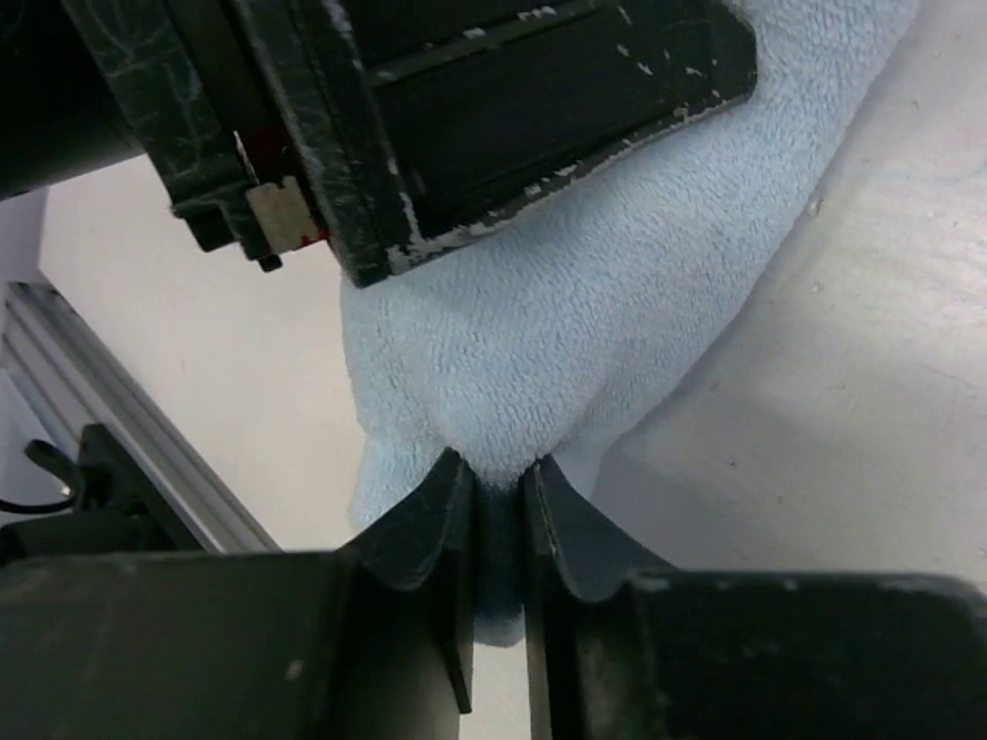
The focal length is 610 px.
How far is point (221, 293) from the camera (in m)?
0.302
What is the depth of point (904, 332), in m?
0.133
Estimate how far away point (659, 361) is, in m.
0.140
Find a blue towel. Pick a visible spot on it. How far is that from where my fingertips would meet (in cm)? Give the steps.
Where the fingertips would meet: pixel (500, 452), depth: about 14.9 cm
Blue towel: pixel (526, 347), depth: about 12.5 cm
Ahead = object depth - fingertip depth = 12.5 - 14.9 = -2.4 cm
Right of the fingertips: about 0.6 cm
Down from the fingertips: about -2.4 cm
Total distance = sqrt(ahead^2 + right^2 + down^2) = sqrt((-2.4)^2 + 0.6^2 + (-2.4)^2) = 3.4 cm
